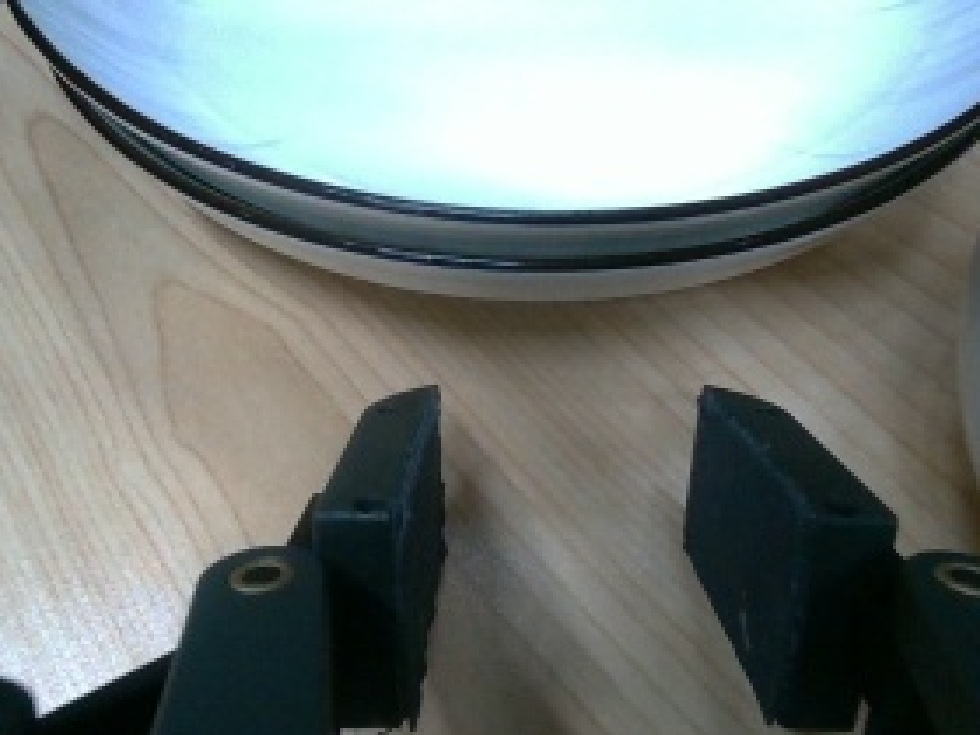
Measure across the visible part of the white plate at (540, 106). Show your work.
Physical span ≈ 11.0 cm
Edges: (113, 112), (971, 112)
Apparent span = 971 - 113 = 858 px
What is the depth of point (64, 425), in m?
0.120
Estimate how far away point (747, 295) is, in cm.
13.3
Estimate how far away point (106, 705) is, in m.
0.062
